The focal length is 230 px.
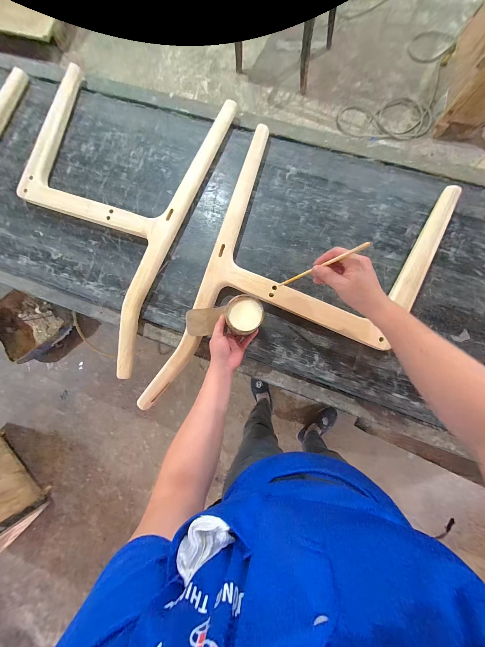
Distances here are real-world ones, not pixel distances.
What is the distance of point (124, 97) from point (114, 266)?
0.513m

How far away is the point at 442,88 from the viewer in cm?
124.9

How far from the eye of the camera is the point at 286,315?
0.630 meters

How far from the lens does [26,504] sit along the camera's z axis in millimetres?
1078

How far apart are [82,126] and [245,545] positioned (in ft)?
3.352

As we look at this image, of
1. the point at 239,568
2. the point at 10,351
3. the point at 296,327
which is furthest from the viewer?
the point at 10,351

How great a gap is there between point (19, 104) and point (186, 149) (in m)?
0.554

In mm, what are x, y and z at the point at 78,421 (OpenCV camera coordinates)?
(-935, 559, 1320)

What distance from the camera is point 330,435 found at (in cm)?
116.0

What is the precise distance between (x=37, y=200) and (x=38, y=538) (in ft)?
5.194

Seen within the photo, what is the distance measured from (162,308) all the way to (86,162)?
0.497 metres

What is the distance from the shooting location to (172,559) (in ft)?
0.667

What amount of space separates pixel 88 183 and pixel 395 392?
987 millimetres

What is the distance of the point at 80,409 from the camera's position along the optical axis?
132.6cm

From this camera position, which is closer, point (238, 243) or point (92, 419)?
point (238, 243)

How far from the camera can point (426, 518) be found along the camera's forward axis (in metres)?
1.065

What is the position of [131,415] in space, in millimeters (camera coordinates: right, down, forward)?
(-607, 503, 1263)

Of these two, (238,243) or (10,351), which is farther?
(10,351)

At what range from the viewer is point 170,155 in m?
0.652

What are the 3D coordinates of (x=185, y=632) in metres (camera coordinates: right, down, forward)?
(-0.037, 0.201, 0.151)

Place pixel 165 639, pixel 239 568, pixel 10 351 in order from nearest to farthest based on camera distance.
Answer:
1. pixel 165 639
2. pixel 239 568
3. pixel 10 351

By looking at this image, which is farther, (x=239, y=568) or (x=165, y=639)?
(x=239, y=568)

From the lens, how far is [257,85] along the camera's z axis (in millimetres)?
1426
